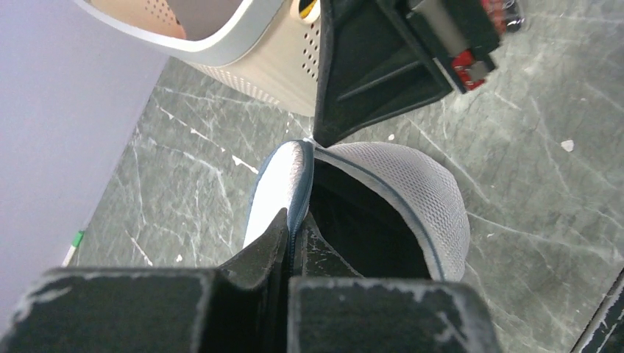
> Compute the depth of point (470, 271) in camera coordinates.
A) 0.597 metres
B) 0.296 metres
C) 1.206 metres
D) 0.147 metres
B)
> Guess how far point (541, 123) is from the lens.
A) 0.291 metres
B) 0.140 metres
A)
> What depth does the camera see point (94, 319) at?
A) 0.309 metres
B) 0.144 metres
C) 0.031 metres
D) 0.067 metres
C)
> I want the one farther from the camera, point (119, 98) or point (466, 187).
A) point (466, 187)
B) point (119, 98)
B)
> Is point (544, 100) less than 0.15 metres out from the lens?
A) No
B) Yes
A)
